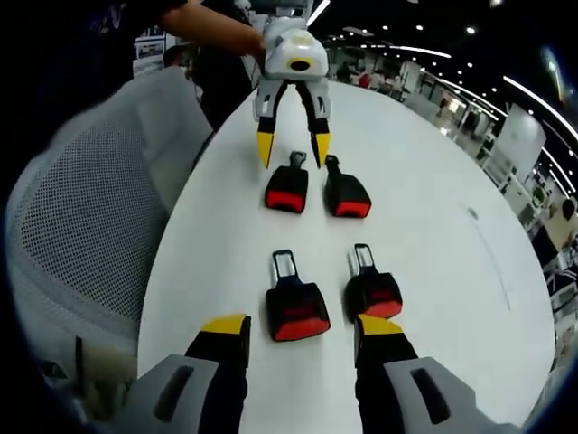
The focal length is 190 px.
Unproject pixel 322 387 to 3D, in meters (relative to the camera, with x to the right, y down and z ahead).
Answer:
(0.025, 0.149, 0.127)

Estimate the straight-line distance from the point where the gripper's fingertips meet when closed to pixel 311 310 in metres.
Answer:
0.024

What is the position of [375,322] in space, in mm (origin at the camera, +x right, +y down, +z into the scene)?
(43, 53, 88)

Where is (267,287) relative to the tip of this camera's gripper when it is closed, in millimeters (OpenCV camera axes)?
(-32, 3, 60)

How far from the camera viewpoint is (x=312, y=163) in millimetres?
338

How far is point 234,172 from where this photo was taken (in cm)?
29.5

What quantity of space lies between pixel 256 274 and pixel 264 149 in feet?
0.504

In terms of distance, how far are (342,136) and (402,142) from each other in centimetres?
23.8

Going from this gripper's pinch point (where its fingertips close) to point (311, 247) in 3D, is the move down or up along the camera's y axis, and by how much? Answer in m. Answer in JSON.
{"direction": "up", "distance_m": 0.035}

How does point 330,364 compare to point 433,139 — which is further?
point 433,139

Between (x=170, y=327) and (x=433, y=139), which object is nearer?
(x=170, y=327)

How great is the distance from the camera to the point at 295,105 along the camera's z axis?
0.585m

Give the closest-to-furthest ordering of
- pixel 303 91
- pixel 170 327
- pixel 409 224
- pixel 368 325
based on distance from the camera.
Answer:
pixel 368 325 → pixel 170 327 → pixel 303 91 → pixel 409 224

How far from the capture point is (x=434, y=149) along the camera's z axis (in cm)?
57.3

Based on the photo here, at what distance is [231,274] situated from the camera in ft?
0.620

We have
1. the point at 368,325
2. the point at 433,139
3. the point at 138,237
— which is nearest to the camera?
the point at 368,325

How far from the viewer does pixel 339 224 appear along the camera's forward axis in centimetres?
25.1

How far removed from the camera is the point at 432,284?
0.673 feet

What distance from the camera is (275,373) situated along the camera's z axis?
5.22 inches

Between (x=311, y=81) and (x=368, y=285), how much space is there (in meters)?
0.258

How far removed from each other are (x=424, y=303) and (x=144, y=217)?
0.378 metres

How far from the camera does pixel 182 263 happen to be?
187 mm

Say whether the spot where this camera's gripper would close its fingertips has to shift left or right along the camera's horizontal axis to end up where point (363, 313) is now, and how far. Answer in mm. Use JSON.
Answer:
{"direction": "right", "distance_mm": 58}

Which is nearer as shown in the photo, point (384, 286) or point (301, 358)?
point (301, 358)

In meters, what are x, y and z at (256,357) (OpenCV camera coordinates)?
(-0.035, 0.120, 0.140)

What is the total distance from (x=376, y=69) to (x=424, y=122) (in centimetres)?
444.6

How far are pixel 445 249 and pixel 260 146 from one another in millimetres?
330
